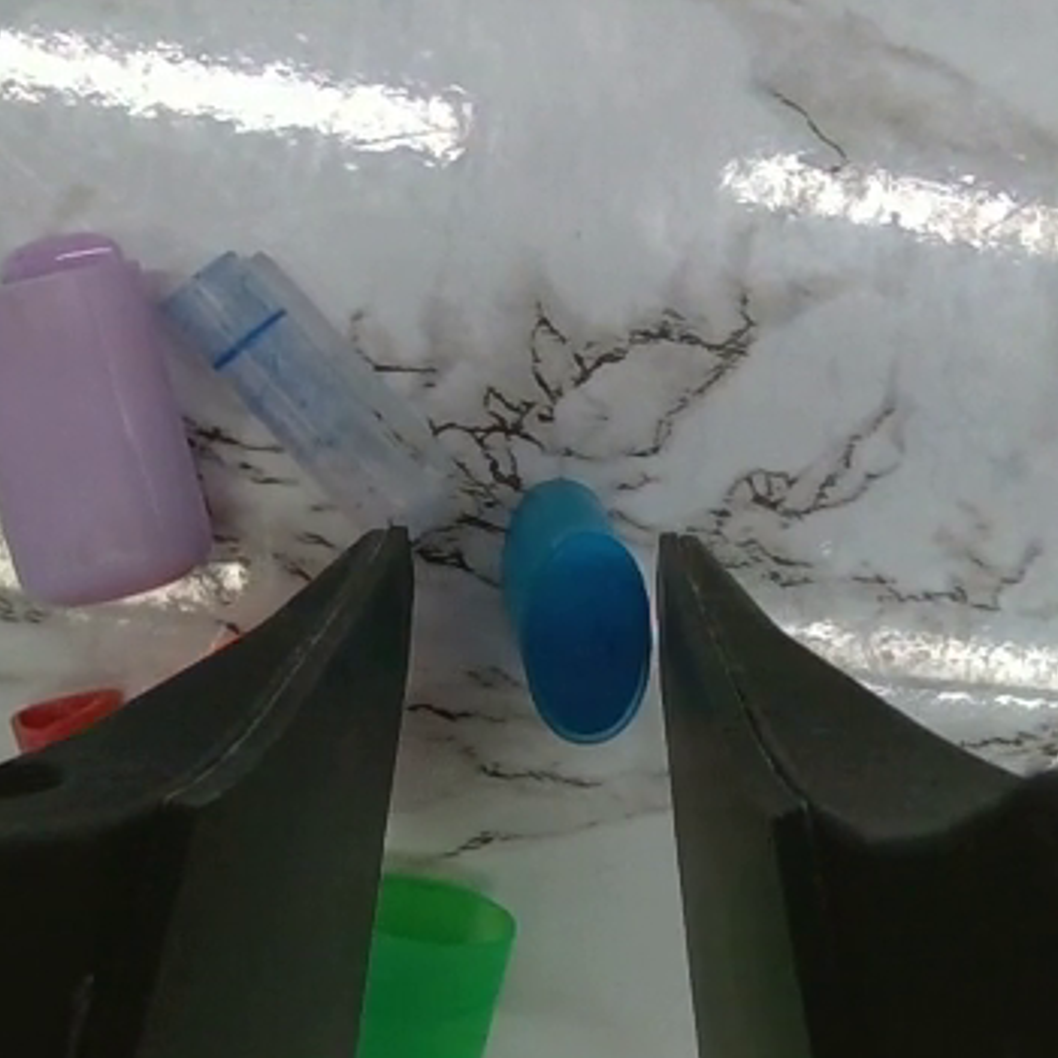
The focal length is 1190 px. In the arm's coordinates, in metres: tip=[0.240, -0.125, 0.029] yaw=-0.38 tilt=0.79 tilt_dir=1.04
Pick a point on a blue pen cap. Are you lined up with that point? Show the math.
Blue pen cap: pixel (578, 609)
Going straight down, the gripper lands at: (534, 565)
Offset right in the picture: about 0.004 m
Offset up in the picture: about -0.003 m
Picture right, in the arm's axes = (cos(yaw), sin(yaw)) = (cos(-0.38), sin(-0.38)) = (0.929, -0.371)
Picture up, in the arm's axes = (-sin(yaw), cos(yaw)) = (0.371, 0.929)
Move = offset right * picture right + offset up * picture up = 0.004 * (0.929, -0.371) + (-0.003) * (0.371, 0.929) = (0.003, -0.004) m
Target = tip + move = (0.240, -0.125) + (0.003, -0.004) = (0.243, -0.129) m
Distance to move = sqrt(0.003^2 + (-0.004)^2) = 0.005 m
Lined up (within 0.02 m)? 0.005 < 0.02, so yes
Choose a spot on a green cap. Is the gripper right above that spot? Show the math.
Green cap: pixel (427, 993)
Going straight down, the gripper lands at: (534, 565)
Offset right in the picture: about -0.014 m
Offset up in the picture: about -0.059 m
Picture right, in the arm's axes = (cos(yaw), sin(yaw)) = (cos(-0.38), sin(-0.38)) = (0.929, -0.371)
Picture up, in the arm's axes = (-sin(yaw), cos(yaw)) = (0.371, 0.929)
Move = offset right * picture right + offset up * picture up = -0.014 * (0.929, -0.371) + (-0.059) * (0.371, 0.929) = (-0.035, -0.050) m
Target = tip + move = (0.240, -0.125) + (-0.035, -0.050) = (0.205, -0.175) m
Distance to move = sqrt((-0.035)^2 + (-0.050)^2) = 0.061 m
Lined up (within 0.02 m)? 0.061 >= 0.02, so no
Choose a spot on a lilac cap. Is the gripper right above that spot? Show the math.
Lilac cap: pixel (74, 418)
Going straight down, the gripper lands at: (534, 565)
Offset right in the picture: about -0.054 m
Offset up in the picture: about 0.020 m
Picture right, in the arm's axes = (cos(yaw), sin(yaw)) = (cos(-0.38), sin(-0.38)) = (0.929, -0.371)
Picture up, in the arm's axes = (-sin(yaw), cos(yaw)) = (0.371, 0.929)
Move = offset right * picture right + offset up * picture up = -0.054 * (0.929, -0.371) + 0.020 * (0.371, 0.929) = (-0.043, 0.039) m
Target = tip + move = (0.240, -0.125) + (-0.043, 0.039) = (0.197, -0.086) m
Distance to move = sqrt((-0.043)^2 + 0.039^2) = 0.058 m
Lined up (within 0.02 m)? 0.058 >= 0.02, so no
